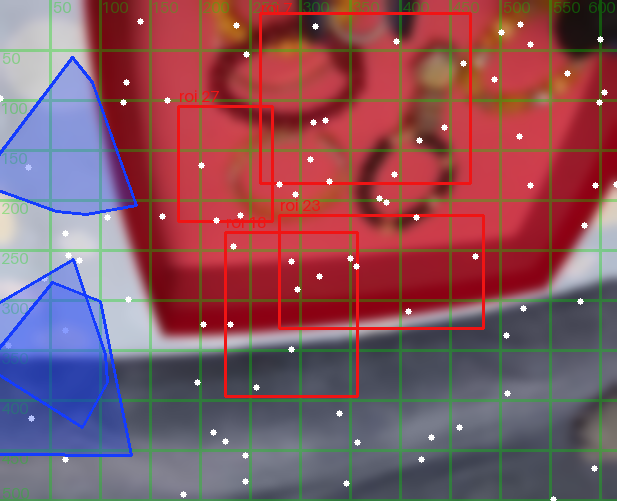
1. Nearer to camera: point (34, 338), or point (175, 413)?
point (34, 338)
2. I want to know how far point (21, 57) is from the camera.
16.4 centimeters
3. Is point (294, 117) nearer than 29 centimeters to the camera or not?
yes
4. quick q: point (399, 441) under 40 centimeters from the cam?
no
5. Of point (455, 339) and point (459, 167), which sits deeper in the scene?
point (455, 339)
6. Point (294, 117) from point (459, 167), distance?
10.2 centimeters
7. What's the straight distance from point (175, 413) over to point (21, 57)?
65.7 centimeters
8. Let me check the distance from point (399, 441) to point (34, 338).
68.9 centimeters
